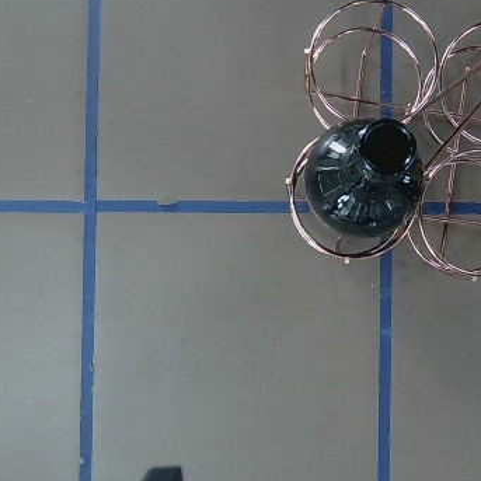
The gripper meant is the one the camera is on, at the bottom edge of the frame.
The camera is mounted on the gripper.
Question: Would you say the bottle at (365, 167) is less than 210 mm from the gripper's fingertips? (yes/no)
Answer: Yes.

